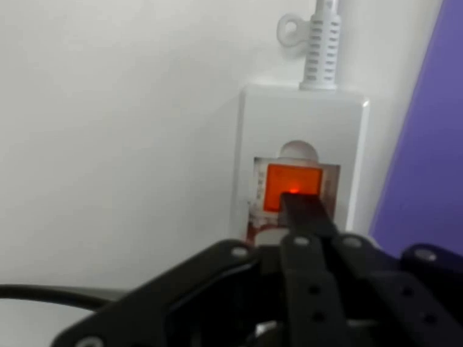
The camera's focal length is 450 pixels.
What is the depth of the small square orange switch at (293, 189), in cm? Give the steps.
True size: about 2.1 cm
Opposite edges: (265, 187), (320, 192)
Apparent size = sqrt((320 - 265)^2 + (192 - 187)^2) = 55 px
Distance = focal length * true size / apparent size = 450 * 2.1 / 55 = 17.2 cm
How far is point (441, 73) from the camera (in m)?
0.193
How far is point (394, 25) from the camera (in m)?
0.192
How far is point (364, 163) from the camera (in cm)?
20.7
